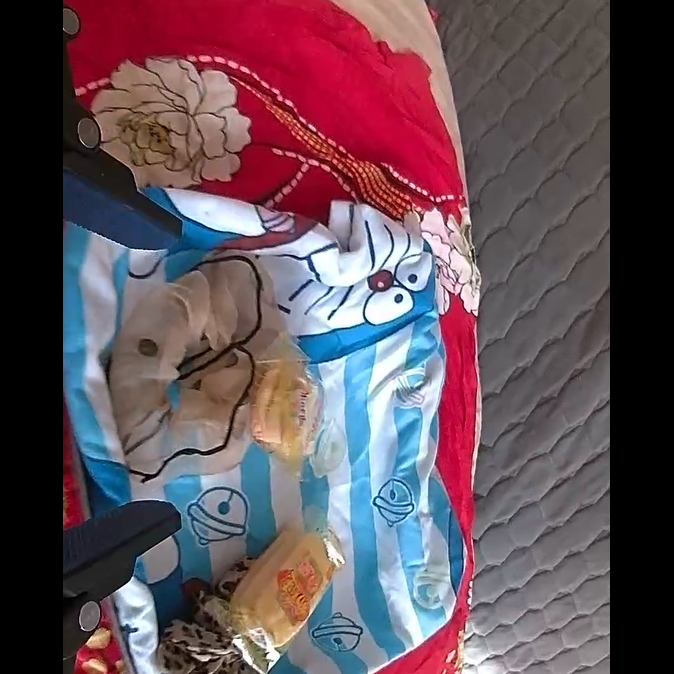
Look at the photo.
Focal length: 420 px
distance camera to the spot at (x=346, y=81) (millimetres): 297
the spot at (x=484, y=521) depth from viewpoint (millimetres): 495
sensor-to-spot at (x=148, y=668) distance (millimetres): 138
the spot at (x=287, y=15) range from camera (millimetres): 246
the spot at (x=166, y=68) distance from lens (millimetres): 194
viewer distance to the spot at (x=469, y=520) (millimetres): 430
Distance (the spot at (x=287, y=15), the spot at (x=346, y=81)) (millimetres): 73
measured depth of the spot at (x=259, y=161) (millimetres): 241
